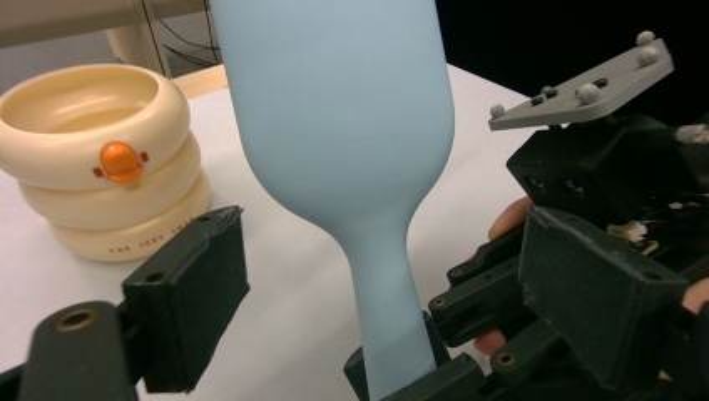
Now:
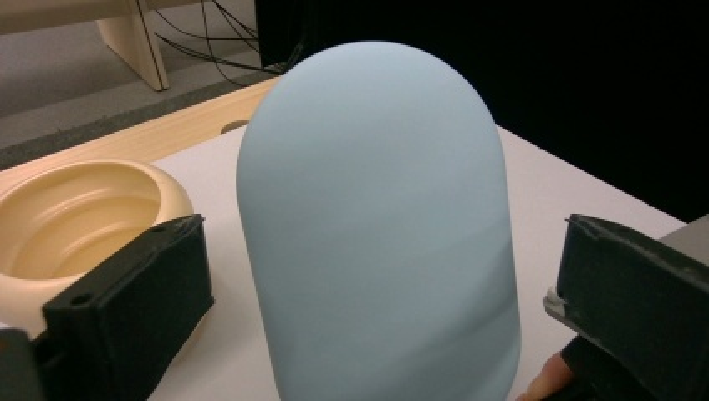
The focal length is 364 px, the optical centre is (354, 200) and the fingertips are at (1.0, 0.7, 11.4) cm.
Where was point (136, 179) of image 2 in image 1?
[140, 89]
